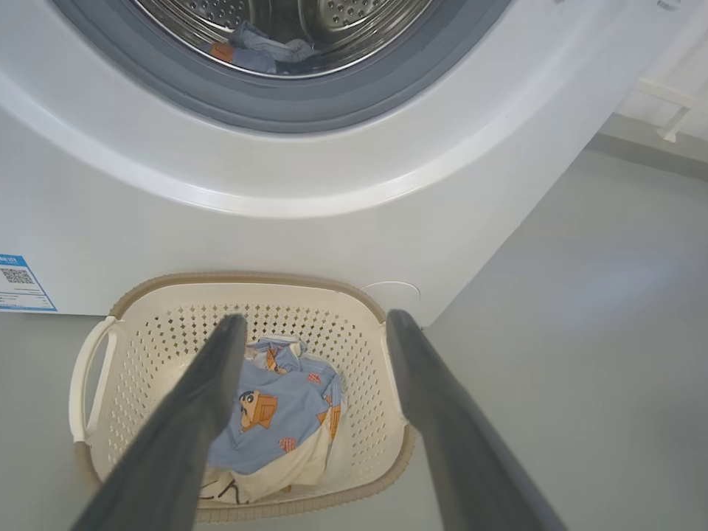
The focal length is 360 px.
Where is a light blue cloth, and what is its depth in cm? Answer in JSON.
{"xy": [288, 391], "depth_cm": 40.5}
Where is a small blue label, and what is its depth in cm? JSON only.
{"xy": [0, 271], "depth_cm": 35.7}
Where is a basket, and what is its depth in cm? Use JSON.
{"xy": [161, 321], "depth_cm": 39.5}
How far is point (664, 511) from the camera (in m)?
0.461
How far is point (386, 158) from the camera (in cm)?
32.5
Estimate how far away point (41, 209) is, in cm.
30.5
